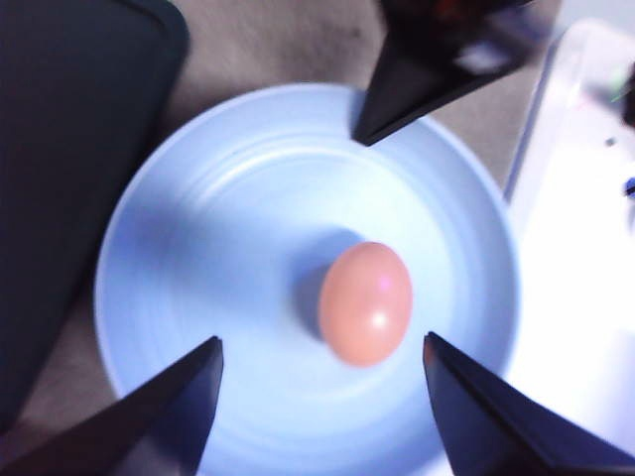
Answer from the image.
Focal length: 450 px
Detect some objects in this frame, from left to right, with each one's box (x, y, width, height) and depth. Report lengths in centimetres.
black tray: [0, 0, 188, 432]; 25.9 cm
light blue plate: [95, 84, 423, 392]; 26.1 cm
white plastic tray: [507, 21, 128, 432]; 30.4 cm

